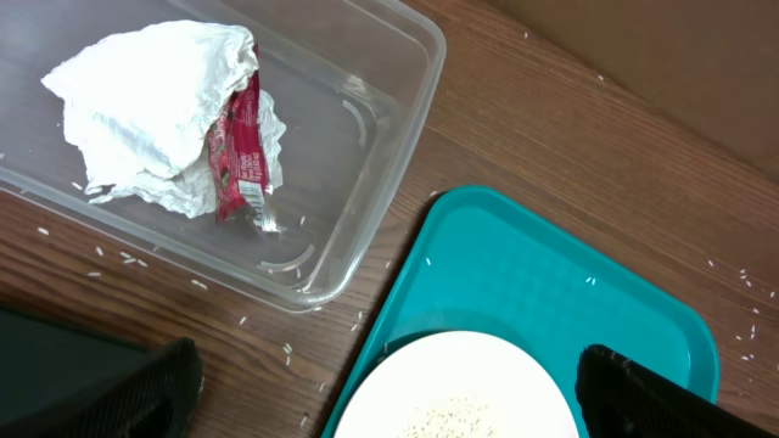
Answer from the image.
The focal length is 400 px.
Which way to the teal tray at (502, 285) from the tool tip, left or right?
Right.
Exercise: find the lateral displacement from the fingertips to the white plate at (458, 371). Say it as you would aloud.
Right by two inches.
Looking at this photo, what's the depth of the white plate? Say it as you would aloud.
Eleven inches.
